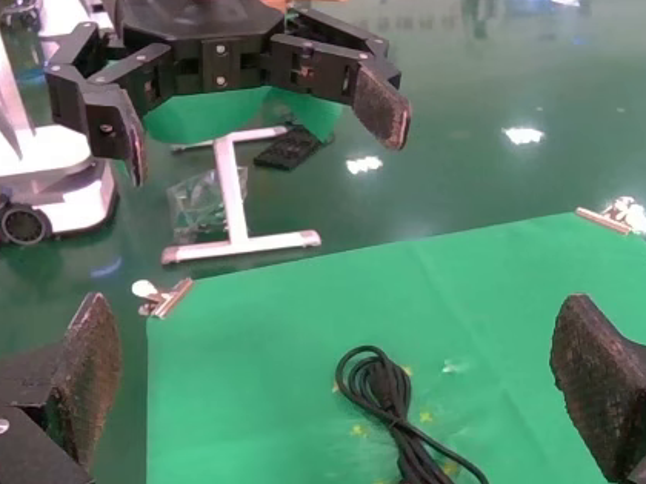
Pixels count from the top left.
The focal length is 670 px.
Is it pixel (208, 334) or pixel (79, 228) that's closer to the camera? Answer in JSON.
=> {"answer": "pixel (208, 334)"}
How far is pixel (448, 303) from where the picture was taken, in meters? Answer in JSON.
=> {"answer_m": 0.75}
Need the camera-distance difference: pixel (9, 312) minus pixel (251, 295). Use meters. Answer in JSON.
=> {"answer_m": 1.27}
please estimate depth for pixel (385, 177)
Use meters. Answer in JSON.
=> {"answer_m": 2.59}
Depth estimate for pixel (97, 258), please. Use meters. Answer in JSON.
=> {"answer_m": 2.29}
